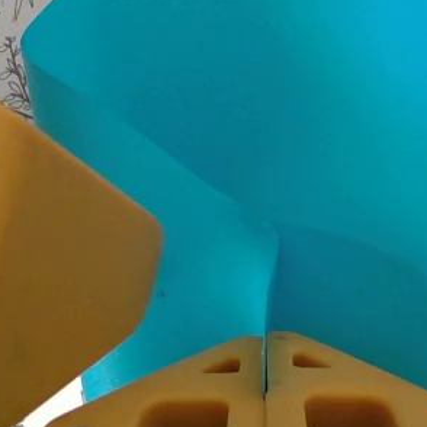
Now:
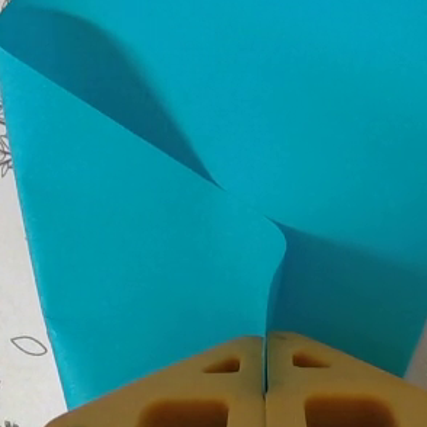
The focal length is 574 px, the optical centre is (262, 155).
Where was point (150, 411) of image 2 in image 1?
on the gripper
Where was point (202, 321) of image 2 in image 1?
[216, 317]
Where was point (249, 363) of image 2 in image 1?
on the gripper
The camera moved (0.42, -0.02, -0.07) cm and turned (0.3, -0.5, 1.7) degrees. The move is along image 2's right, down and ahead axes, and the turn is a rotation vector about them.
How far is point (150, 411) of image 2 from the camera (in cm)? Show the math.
Same point in image 1: it moves with the camera, so can't triangulate
Depth ≈ 7.1 cm
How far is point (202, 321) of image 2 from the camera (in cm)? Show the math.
Same point in image 1: (216, 317)
Lens distortion: small
With the camera's turn undone = (216, 317) rotated by (-0.3, 0.5, -1.7) degrees = (226, 321)
Parallax in x = 226 - 202 = 24 px
Pixels from centre = 226 - 262 = -36 px
Depth = (focal length * move right - pixels from centre * move ahead) / parallax = (574 * 0.42 - (-36) * (-0.07)) / 24 = (241.08 - 2.52) / 24 = 238.56 / 24 = 9.9 cm
